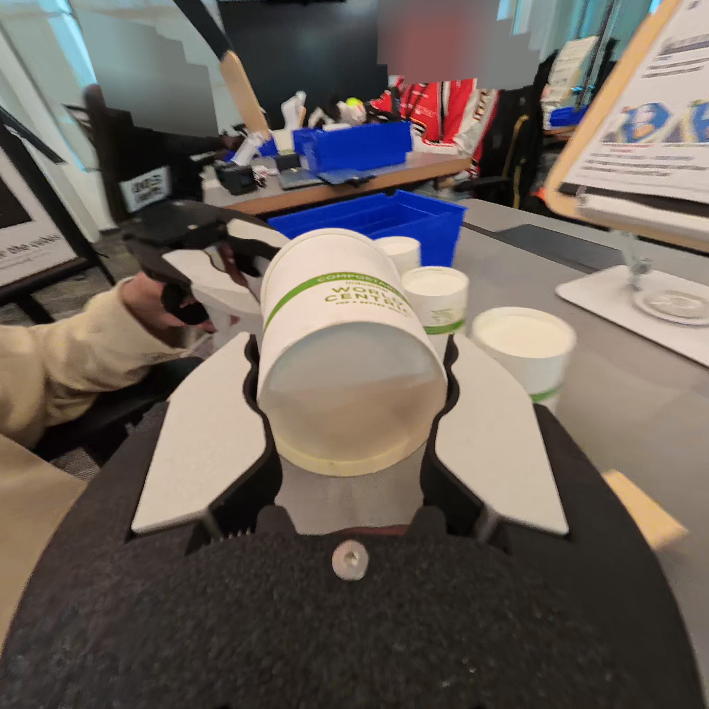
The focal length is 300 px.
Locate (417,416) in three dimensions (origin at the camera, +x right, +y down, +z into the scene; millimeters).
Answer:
(22, 22, 106)

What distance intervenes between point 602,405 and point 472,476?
0.301 meters

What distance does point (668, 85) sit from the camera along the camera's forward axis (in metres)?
0.297

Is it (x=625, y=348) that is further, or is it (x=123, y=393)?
(x=123, y=393)

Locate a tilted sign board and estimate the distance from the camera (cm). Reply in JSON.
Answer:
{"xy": [633, 153], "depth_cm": 31.4}

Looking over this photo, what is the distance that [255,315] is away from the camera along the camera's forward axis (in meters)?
0.215

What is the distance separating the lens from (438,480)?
71 millimetres

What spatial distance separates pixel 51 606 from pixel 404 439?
3.62 inches

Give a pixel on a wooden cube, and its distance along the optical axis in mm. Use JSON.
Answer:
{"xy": [644, 510], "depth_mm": 178}

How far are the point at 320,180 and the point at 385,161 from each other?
0.248 metres

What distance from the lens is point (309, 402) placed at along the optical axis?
9.8cm

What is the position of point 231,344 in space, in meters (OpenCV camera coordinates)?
(-0.046, -0.004, 0.112)

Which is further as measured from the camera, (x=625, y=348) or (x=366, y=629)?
(x=625, y=348)

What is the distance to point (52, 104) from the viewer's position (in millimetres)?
3462

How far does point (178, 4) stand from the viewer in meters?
0.945

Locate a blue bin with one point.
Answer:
[383,222]

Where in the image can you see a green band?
(301, 289)

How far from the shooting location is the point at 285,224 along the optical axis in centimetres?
56.3

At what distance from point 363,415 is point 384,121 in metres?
1.283

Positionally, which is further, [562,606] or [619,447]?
[619,447]

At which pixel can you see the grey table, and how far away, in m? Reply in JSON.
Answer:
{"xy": [614, 422], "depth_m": 0.268}

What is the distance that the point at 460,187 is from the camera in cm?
124.5
